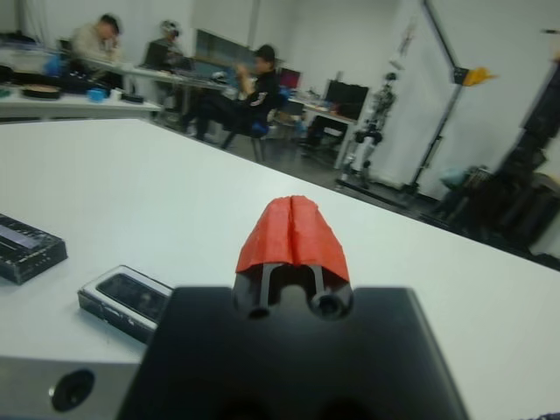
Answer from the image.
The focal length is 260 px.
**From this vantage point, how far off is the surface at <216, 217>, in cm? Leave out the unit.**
44.1

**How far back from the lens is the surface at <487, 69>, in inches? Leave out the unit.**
102.8

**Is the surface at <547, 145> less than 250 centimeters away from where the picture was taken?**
yes

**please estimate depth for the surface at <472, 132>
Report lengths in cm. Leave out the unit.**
282.9

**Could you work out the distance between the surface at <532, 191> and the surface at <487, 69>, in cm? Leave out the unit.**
133.6

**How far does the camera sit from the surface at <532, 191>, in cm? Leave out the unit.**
227.7

